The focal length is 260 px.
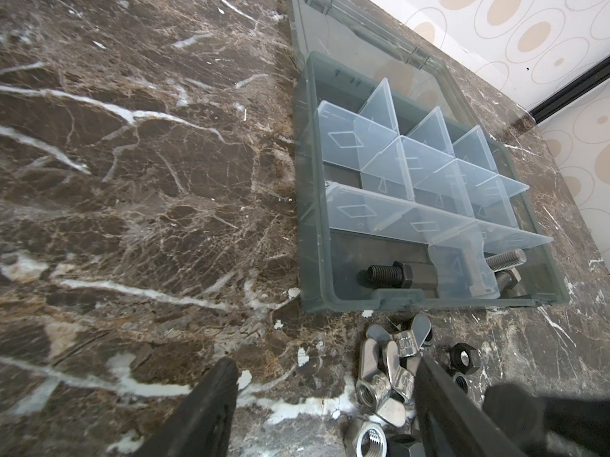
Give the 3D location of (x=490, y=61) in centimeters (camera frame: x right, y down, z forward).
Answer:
(42.8, -36.0, 56.2)

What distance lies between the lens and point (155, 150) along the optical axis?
182 millimetres

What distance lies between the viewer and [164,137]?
0.19 meters

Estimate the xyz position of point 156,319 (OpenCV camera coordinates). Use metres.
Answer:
(-0.080, 0.046, 0.147)

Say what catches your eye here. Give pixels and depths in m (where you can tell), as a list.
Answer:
- translucent plastic divider (457,268): 0.225 m
- dark hex nut (452,357): 0.220 m
- dark grey plastic organizer box (312,189)

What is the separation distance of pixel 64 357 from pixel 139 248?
56 millimetres

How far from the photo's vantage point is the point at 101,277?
14.5 centimetres

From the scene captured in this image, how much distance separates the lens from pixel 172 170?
182mm

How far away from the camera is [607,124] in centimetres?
54.6

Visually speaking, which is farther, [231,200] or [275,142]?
[275,142]

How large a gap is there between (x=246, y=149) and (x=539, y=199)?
20.72 inches

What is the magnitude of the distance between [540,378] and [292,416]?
29.0 cm

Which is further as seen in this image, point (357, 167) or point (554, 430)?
point (357, 167)

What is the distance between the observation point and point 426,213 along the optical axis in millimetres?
194

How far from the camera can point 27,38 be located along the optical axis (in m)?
0.17

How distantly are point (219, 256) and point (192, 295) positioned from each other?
0.03 metres

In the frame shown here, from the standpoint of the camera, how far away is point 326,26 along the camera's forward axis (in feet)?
1.11

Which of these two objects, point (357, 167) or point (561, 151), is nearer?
point (357, 167)
